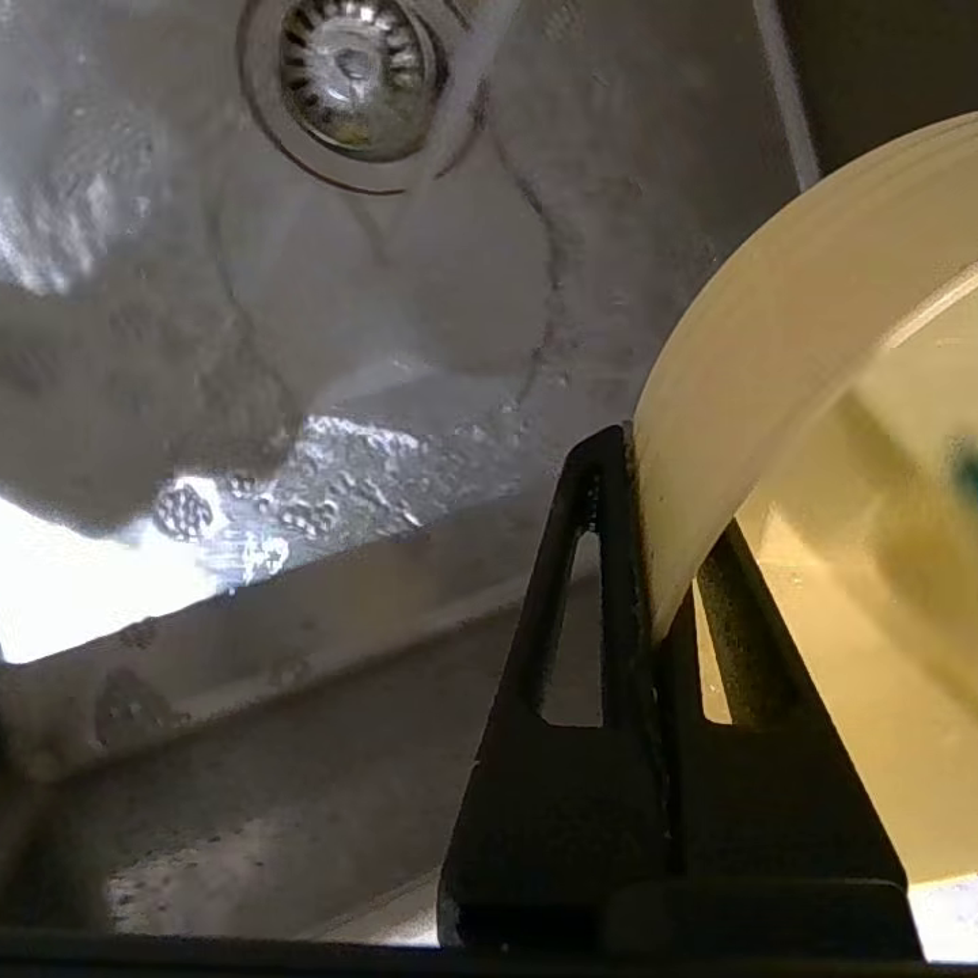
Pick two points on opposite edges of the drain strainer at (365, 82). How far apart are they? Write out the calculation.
Physical span ≈ 8.3 cm
Endpoints: (279, 82), (446, 82)
Span in pixels = 446 - 279 = 167 px
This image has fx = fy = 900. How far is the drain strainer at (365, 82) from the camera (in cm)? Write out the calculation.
Depth = focal length · physical span / span in pixels = 900 · 8.3 / 167 = 44.7 cm
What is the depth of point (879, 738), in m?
0.16
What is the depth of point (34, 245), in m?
0.39
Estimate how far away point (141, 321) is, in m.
0.41
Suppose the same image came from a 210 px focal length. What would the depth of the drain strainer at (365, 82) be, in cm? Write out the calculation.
Depth = focal length · physical span / span in pixels = 210 · 8.3 / 167 = 10.4 cm
